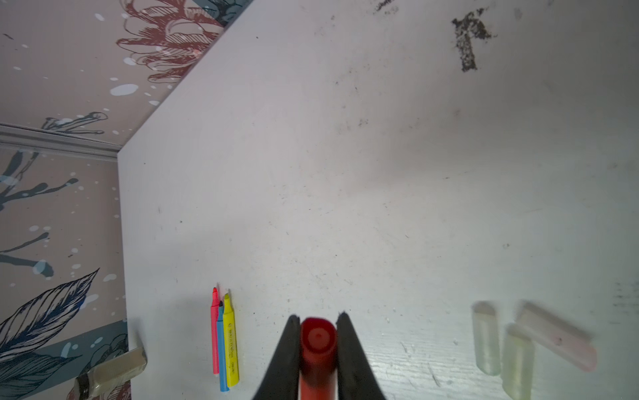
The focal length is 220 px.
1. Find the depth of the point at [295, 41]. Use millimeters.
290 millimeters
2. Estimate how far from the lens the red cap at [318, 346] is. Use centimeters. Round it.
7 centimeters
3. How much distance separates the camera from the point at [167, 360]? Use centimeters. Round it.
45 centimeters
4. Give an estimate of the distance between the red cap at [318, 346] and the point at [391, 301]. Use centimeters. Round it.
17 centimeters
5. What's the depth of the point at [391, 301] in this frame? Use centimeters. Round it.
22 centimeters
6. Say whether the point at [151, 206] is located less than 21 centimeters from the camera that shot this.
no
